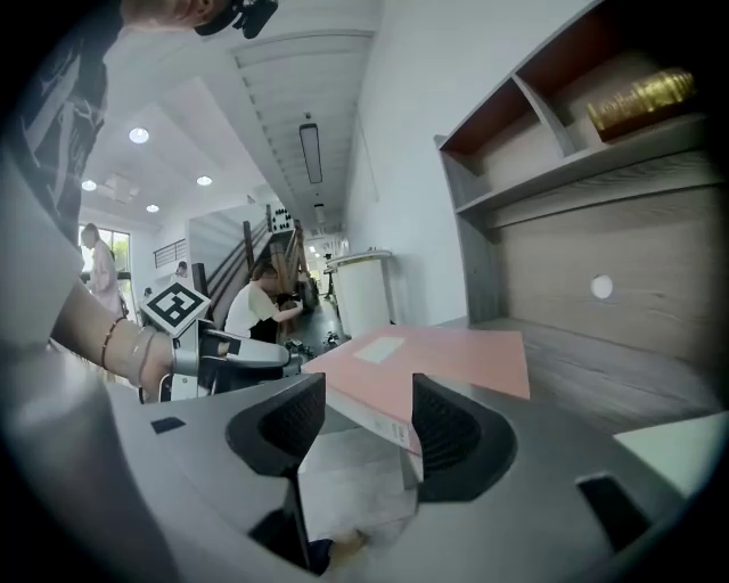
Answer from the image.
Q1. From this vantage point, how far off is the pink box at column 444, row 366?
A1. Approximately 21.7 centimetres.

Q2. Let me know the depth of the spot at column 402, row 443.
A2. Approximately 15.2 centimetres.

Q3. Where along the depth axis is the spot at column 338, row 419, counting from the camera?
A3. Approximately 68.3 centimetres.

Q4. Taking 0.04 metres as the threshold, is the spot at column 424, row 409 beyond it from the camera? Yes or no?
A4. Yes.

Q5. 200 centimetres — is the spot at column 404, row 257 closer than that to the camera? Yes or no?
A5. Yes.

